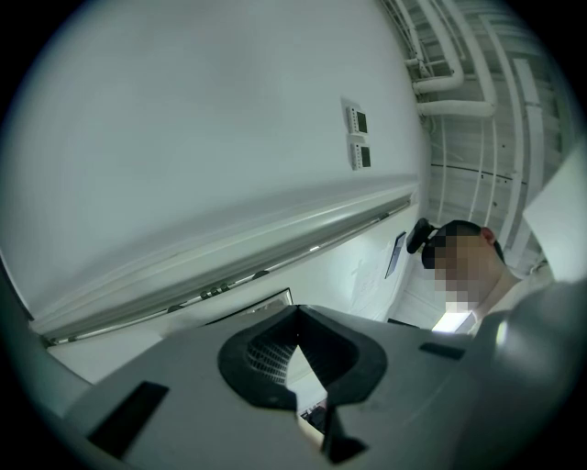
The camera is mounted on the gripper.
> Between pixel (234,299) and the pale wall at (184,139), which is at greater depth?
pixel (234,299)
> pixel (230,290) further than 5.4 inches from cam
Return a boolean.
true
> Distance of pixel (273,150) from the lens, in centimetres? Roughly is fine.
26 centimetres
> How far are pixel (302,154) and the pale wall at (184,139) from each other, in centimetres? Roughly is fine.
24 centimetres
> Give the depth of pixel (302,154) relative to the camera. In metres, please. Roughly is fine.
0.29 metres
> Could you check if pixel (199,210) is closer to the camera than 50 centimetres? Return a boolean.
true
